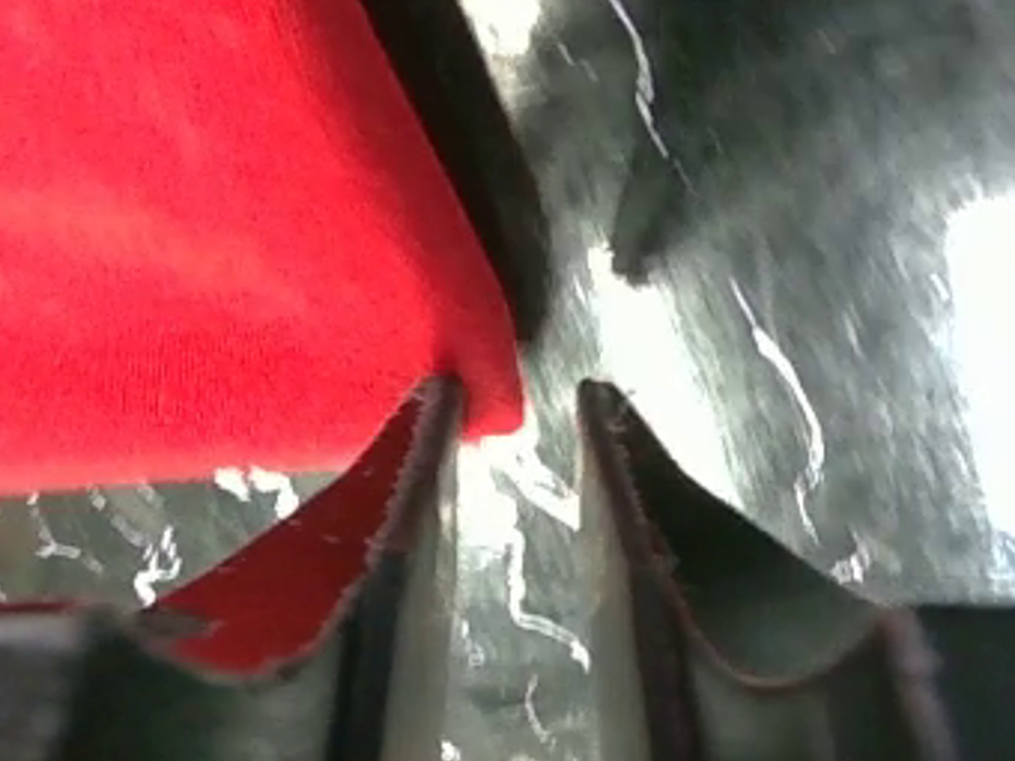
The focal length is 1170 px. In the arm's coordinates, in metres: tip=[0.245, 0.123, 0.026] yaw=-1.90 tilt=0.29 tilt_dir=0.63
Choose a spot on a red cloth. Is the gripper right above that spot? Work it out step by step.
Red cloth: pixel (1, 168)
Where the gripper would land: (525, 377)
Gap right in the picture ≈ -0.062 m
Gap up in the picture ≈ 0.031 m
Picture right, in the arm's axes = (cos(yaw), sin(yaw)) = (cos(-1.90), sin(-1.90)) = (-0.323, -0.946)
Picture up, in the arm's axes = (-sin(yaw), cos(yaw)) = (0.946, -0.323)
Move = gap right × picture right + gap up × picture up = -0.062 × (-0.323, -0.946) + 0.031 × (0.946, -0.323) = (0.049, 0.049) m
Target = tip + move = (0.245, 0.123) + (0.049, 0.049) = (0.294, 0.172) m
Distance to move = √(0.049² + 0.049²) = 0.069 m
Lined up (within 0.02 m)? 0.069 ≥ 0.02, so no
